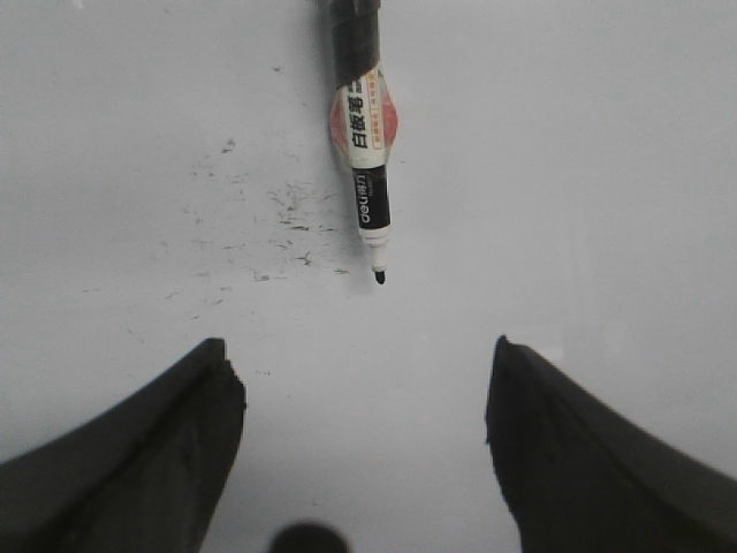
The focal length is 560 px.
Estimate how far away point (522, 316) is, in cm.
30.0
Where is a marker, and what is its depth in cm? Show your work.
Location: (364, 114)
Edge pixels: (335, 142), (390, 142)
Apparent span = 390 - 335 = 55 px
Actual span ~ 2.4 cm
Depth = focal length * actual span / apparent span = 560 * 2.4 / 55 = 24.4 cm
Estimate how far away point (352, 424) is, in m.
0.325
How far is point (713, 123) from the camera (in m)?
0.263
